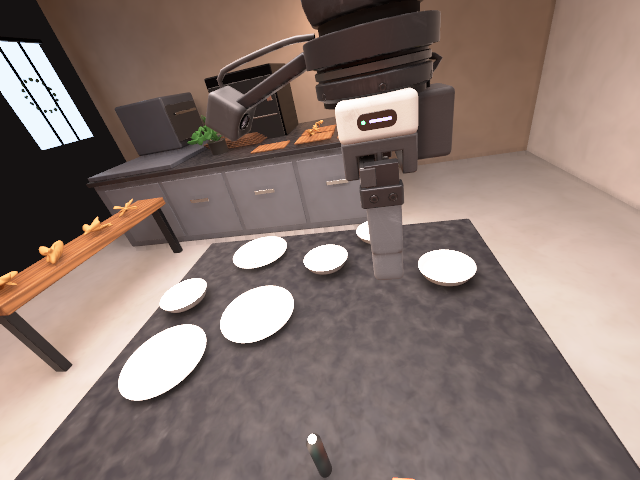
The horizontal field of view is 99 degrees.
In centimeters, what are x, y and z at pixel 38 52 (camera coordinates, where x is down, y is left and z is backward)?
(-237.5, 356.5, -345.7)

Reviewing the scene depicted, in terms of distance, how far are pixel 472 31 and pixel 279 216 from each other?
3.166 meters

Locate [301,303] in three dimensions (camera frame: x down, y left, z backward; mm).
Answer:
(224, 65, -963)

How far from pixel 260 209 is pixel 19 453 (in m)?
2.363

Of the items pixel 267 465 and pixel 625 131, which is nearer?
pixel 267 465

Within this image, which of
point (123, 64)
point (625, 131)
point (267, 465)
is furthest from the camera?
point (123, 64)

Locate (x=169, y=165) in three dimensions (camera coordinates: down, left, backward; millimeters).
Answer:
(-785, 1586, -2877)

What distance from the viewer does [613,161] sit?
2.476 meters

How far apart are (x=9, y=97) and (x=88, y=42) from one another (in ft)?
4.496

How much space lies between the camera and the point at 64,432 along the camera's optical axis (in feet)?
2.366

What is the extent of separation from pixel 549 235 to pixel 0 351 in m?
4.659

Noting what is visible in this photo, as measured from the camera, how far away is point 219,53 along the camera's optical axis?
12.129ft

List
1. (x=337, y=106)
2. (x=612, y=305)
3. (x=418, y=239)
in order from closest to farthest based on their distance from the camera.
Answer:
(x=337, y=106), (x=418, y=239), (x=612, y=305)

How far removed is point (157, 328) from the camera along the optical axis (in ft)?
3.264

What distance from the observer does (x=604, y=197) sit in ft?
8.279

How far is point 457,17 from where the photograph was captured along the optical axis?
3.186 metres

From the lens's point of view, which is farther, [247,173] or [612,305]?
[247,173]

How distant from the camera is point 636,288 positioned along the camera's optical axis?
65.32 inches

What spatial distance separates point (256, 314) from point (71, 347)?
7.281 ft

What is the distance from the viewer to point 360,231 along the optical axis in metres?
1.251

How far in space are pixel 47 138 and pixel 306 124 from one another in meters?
3.303

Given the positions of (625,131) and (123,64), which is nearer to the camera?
(625,131)

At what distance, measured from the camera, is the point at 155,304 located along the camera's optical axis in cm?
244.1
